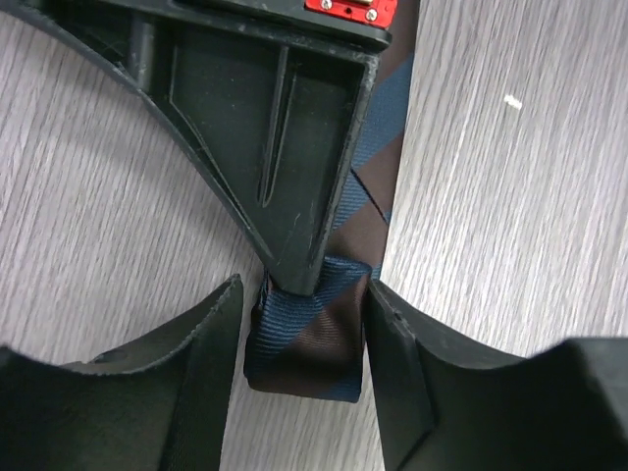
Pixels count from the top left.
For the spot at pixel 457,240 versus the spot at pixel 313,367, the deeper object is the spot at pixel 457,240.
Comparing the spot at pixel 331,191 with the spot at pixel 532,273, the object at greater depth is the spot at pixel 532,273.
Comparing the spot at pixel 312,354 and the spot at pixel 396,59, the smaller distance from the camera belongs to the spot at pixel 312,354.
The straight-line distance between the spot at pixel 396,59 and the spot at pixel 532,273 is 4.3 inches.
The distance from the spot at pixel 457,240 to the spot at pixel 313,367 is 3.2 inches.
